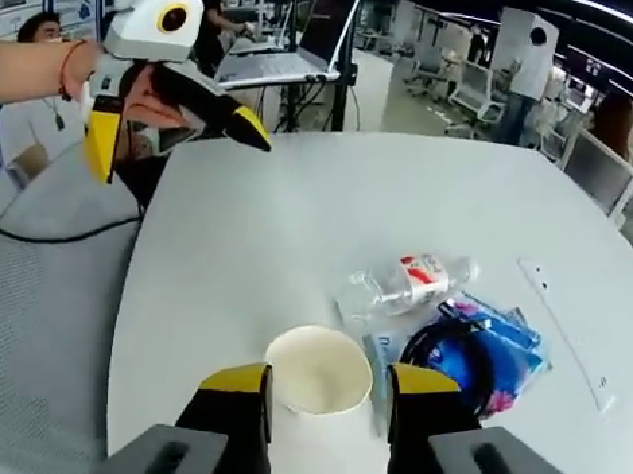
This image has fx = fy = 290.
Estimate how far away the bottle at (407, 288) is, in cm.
29.6
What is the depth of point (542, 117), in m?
2.245
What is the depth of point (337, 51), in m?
0.484
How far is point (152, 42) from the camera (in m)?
0.154
